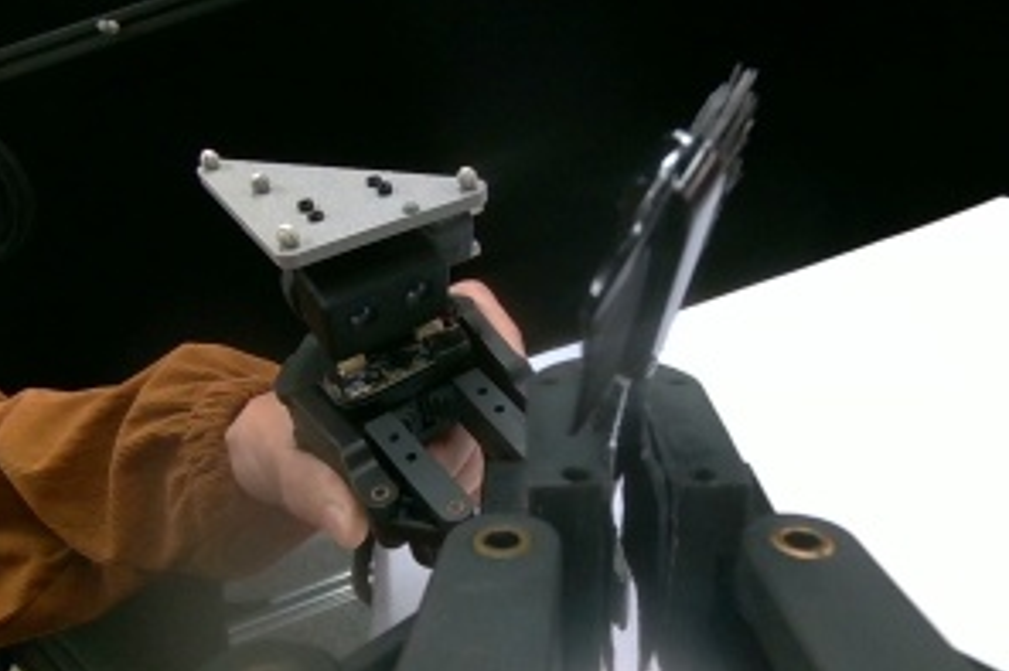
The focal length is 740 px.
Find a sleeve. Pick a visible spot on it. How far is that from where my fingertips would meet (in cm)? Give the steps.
Where the fingertips would meet: at (599, 419), depth ≈ 11.2 cm
Sleeve: at (11, 505), depth ≈ 34.3 cm
Forward = object depth - fingertip depth = 34.3 - 11.2 = 23.1 cm
Right of the fingertips ≈ -25.6 cm
Down from the fingertips ≈ 5.4 cm
Total distance = √(forward² + right² + down²) = √(23.1² + (-25.6)² + 5.4²) = 34.9 cm
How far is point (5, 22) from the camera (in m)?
0.759
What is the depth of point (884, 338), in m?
0.443
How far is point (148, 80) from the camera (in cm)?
78.7
